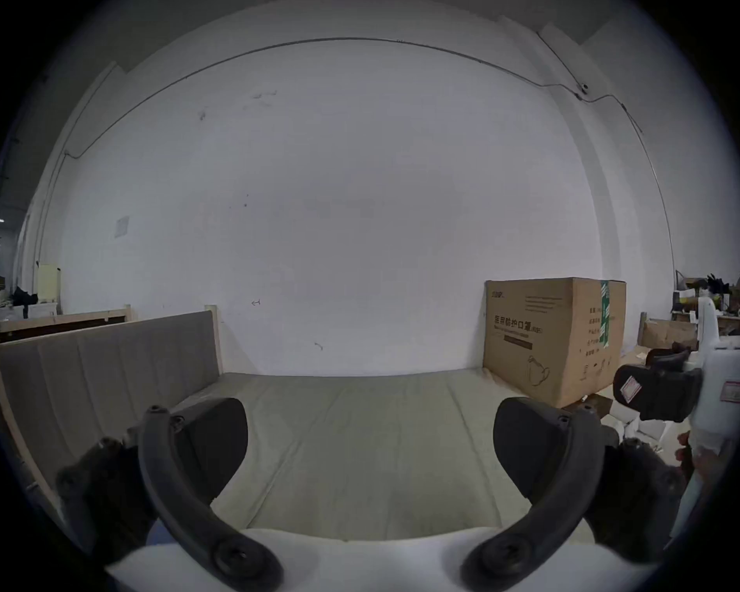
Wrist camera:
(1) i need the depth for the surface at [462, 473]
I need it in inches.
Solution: It's 15.4 inches away.
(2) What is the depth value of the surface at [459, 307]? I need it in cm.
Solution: I'd say 114.9 centimeters.
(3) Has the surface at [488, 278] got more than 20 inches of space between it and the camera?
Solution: Yep.
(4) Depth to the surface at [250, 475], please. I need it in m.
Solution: Somewhere near 0.367 meters.
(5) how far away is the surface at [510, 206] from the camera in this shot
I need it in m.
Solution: Around 1.134 meters.
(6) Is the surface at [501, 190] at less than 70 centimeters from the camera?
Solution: Nope.
